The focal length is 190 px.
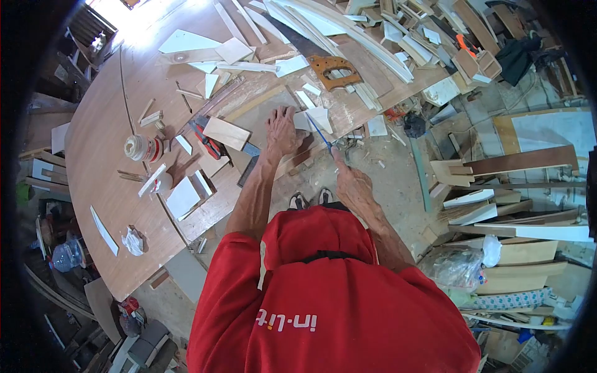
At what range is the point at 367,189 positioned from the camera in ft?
1.30

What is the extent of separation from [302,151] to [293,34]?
41.3cm

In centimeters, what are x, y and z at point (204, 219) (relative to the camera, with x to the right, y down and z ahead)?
(-31.8, 7.9, 51.7)

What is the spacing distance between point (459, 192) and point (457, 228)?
1.180ft

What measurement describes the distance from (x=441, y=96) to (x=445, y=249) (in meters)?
1.34

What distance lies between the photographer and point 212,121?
0.47m

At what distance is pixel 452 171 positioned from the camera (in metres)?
1.16

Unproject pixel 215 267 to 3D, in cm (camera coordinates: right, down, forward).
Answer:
(-14.7, 11.6, 25.9)

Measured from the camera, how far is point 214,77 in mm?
472

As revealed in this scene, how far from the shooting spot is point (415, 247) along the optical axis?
1444mm

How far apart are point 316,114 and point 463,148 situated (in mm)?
1508

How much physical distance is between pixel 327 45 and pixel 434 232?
1.68 metres

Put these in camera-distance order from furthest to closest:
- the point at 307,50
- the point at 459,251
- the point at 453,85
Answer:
the point at 459,251, the point at 453,85, the point at 307,50

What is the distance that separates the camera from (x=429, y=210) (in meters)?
1.42

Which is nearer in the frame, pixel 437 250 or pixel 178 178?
pixel 178 178

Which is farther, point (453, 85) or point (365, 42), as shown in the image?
point (453, 85)

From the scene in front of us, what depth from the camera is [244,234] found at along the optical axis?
1.048 ft

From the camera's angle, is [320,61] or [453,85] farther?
[453,85]

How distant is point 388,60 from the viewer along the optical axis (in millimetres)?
497

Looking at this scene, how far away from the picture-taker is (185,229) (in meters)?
0.52

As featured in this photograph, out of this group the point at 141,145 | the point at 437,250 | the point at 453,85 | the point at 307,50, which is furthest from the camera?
the point at 437,250

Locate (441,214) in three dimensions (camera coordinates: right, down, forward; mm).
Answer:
(1210, 200, 1433)

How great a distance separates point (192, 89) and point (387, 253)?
731mm
